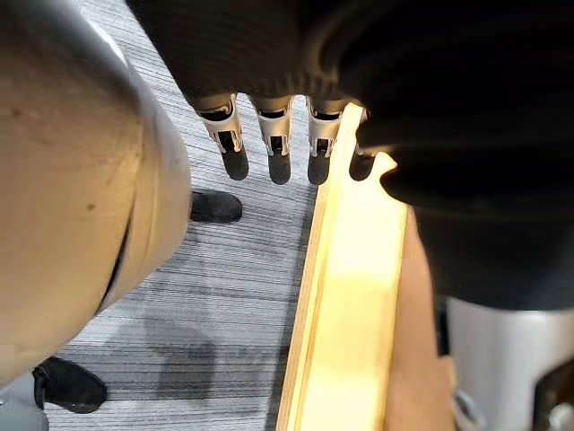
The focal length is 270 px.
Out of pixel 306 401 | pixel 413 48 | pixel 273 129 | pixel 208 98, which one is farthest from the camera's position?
pixel 306 401

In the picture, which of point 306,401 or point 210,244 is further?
point 210,244

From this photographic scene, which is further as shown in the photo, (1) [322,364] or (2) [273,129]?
(1) [322,364]

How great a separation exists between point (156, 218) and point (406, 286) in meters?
0.399

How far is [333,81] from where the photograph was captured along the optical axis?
7.5 cm

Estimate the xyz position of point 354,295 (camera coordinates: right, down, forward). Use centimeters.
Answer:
(9.1, 11.1, 41.6)

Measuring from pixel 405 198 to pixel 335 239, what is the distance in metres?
0.353

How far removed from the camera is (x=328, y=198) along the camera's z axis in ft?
1.380

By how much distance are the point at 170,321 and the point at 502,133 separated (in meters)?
0.563

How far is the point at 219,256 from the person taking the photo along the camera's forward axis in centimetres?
53.4

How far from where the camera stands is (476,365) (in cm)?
6.1

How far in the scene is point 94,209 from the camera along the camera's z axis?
0.096 meters

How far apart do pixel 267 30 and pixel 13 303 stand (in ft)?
0.341

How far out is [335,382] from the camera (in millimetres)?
400

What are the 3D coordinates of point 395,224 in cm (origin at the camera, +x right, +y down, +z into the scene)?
(16.6, 0.1, 44.9)

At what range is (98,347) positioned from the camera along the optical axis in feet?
1.517

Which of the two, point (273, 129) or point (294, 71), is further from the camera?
point (273, 129)

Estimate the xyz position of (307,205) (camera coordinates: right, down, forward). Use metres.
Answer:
(0.026, -0.040, 0.601)

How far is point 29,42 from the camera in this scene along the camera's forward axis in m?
0.072

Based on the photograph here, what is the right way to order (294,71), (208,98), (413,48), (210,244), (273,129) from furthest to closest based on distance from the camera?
(210,244) → (273,129) → (208,98) → (294,71) → (413,48)

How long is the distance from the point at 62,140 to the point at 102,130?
15 millimetres

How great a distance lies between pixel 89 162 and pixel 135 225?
35mm

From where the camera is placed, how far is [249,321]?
552mm
